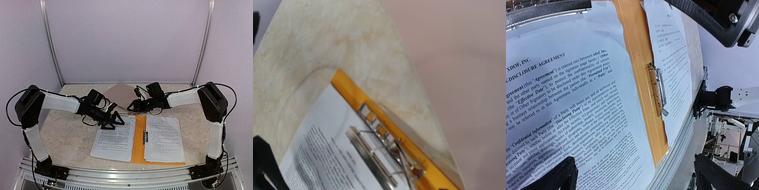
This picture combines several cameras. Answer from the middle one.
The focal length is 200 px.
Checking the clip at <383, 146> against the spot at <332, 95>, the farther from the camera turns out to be the spot at <332, 95>.
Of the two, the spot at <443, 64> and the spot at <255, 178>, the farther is the spot at <255, 178>.
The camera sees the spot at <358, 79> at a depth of 225 millimetres.
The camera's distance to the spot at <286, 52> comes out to 375 millimetres.
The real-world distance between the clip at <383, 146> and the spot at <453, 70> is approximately 86 millimetres.
